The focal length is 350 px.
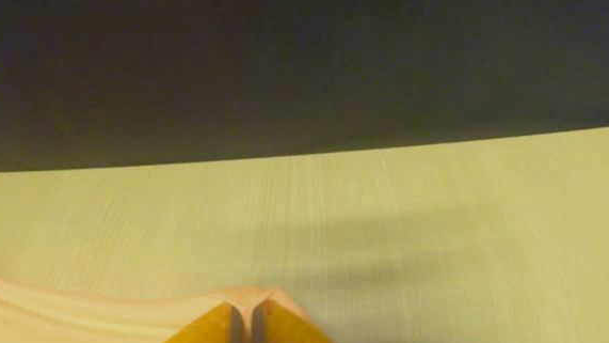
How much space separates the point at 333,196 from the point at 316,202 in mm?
13

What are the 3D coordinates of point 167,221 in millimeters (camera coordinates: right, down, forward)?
(-93, 41, 221)

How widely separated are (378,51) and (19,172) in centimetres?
36.8

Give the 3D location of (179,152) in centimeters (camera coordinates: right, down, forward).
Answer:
(-9.9, -1.7, 25.9)

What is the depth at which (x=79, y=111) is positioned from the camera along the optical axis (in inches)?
8.80

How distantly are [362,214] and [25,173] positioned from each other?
33.3 cm

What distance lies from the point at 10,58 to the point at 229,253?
0.789 feet

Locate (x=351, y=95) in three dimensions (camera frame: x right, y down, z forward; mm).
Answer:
(33, -58, 228)

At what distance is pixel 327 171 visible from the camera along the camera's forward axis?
0.25 metres

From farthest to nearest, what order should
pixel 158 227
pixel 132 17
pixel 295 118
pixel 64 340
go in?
pixel 295 118, pixel 158 227, pixel 132 17, pixel 64 340

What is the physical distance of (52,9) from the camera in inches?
6.24

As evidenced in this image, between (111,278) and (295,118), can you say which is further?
(295,118)

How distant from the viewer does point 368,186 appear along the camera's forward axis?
0.23 meters

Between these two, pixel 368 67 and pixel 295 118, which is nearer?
pixel 368 67

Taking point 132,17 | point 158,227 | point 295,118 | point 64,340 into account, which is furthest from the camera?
point 295,118

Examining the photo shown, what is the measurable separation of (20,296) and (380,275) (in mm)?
235

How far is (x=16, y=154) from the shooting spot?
255mm

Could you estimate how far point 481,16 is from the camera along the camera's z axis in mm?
182

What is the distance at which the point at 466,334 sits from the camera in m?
0.15

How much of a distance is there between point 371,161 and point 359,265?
9.4 cm

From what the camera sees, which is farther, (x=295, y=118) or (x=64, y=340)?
(x=295, y=118)

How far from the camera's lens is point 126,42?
0.610 ft

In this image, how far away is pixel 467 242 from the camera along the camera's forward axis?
0.19 meters
